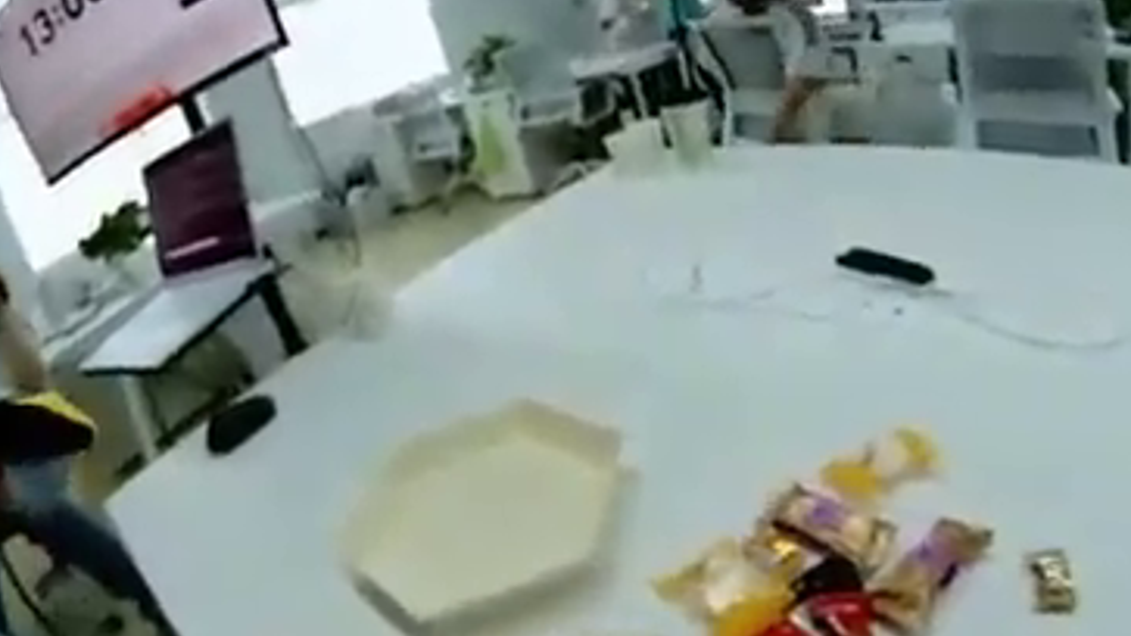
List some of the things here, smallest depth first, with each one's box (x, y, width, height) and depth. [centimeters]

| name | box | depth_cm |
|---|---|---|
| small gold candy | [1025, 549, 53, 65] | 28.8 |
| yellow candy packet | [819, 427, 122, 78] | 40.1 |
| beige hexagonal tray | [343, 399, 283, 228] | 48.4 |
| black computer mouse | [206, 393, 71, 62] | 70.5 |
| white cup | [661, 100, 52, 65] | 106.0 |
| white cup | [604, 118, 63, 57] | 117.7 |
| white office chair | [695, 19, 90, 124] | 197.7 |
| white office chair | [838, 44, 122, 103] | 225.6 |

